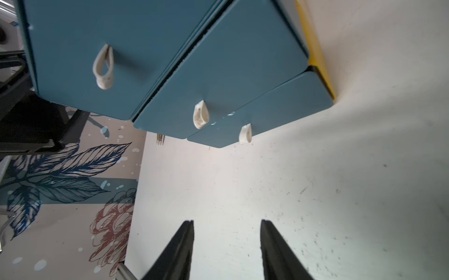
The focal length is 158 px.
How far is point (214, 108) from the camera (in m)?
0.16
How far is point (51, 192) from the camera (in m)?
0.49
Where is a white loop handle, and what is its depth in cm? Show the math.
Location: (201, 114)
Opposite edges: (195, 105), (204, 126)
Size in pixels = √((204 − 195)² + (126 − 105)²) = 23 px
Real size ≈ 2.2 cm
Distance = focal length × real size / size in pixels = 158 × 2.2 / 23 = 15.1 cm
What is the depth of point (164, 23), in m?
0.09
